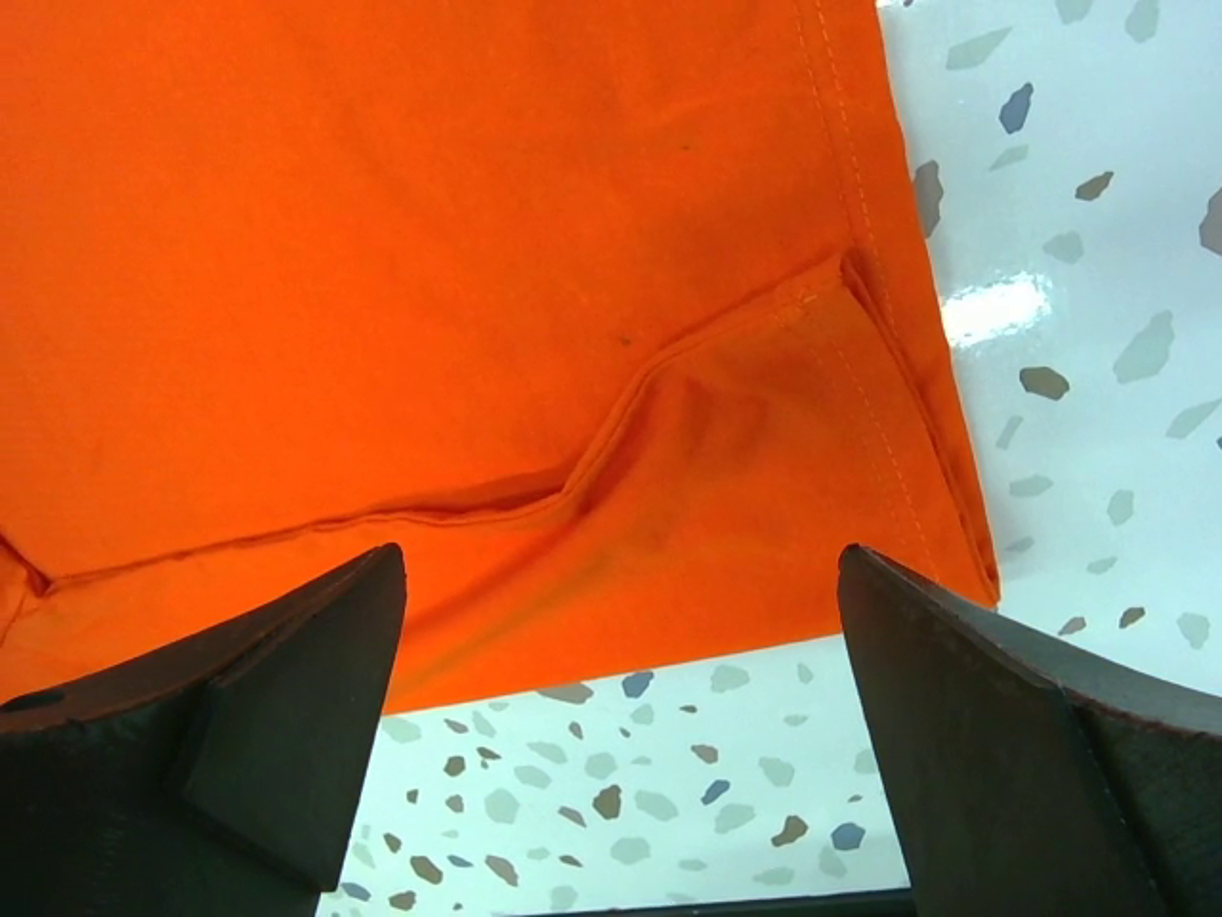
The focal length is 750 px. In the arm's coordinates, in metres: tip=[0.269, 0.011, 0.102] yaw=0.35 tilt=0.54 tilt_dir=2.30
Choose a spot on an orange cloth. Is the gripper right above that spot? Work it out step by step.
Orange cloth: pixel (537, 295)
Going straight down, the gripper lands at: (684, 427)
Error right in the picture ≈ -0.047 m
Error up in the picture ≈ 0.036 m
Picture right, in the arm's axes = (cos(yaw), sin(yaw)) = (cos(0.35), sin(0.35)) = (0.939, 0.343)
Picture up, in the arm's axes = (-sin(yaw), cos(yaw)) = (-0.343, 0.939)
Move = error right × picture right + error up × picture up = -0.047 × (0.939, 0.343) + 0.036 × (-0.343, 0.939) = (-0.056, 0.018) m
Goal = tip + move = (0.269, 0.011) + (-0.056, 0.018) = (0.213, 0.029) m
Distance to move = √((-0.056)² + 0.018²) = 0.059 m
Lined up (within 0.02 m)? 0.059 ≥ 0.02, so no
